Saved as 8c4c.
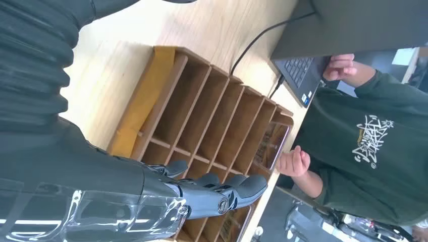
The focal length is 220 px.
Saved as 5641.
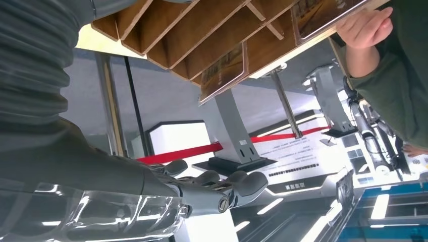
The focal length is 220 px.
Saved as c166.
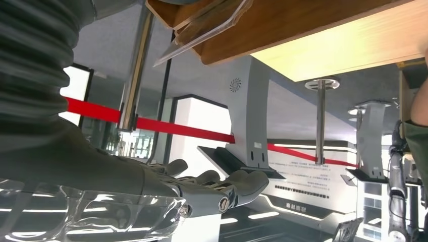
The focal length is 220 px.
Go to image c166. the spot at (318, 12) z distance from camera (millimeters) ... 100
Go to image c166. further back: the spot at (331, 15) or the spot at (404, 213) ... spot at (404, 213)
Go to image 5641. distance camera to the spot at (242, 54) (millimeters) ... 176
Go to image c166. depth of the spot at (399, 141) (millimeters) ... 1516
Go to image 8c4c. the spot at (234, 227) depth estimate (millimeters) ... 263
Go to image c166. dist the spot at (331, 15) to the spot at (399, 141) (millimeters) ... 1906
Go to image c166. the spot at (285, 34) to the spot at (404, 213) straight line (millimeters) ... 1720
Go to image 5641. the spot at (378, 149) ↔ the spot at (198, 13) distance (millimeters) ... 1735
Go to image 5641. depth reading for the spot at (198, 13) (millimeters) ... 184
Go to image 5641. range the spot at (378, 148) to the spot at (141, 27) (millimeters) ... 1767
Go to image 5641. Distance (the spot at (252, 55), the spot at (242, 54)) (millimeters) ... 34
